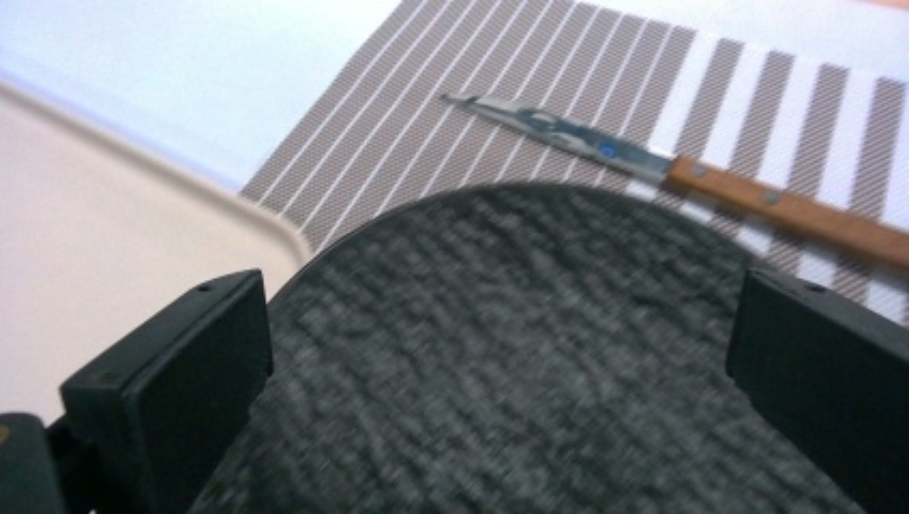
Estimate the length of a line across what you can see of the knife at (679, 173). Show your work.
Actual size ≈ 1.4 cm
Edge pixels: (673, 190), (686, 156)
Size in pixels = √((686 - 673)² + (190 - 156)²) = 36 px
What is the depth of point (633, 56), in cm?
22.6
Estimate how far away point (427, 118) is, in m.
0.218
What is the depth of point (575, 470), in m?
0.136
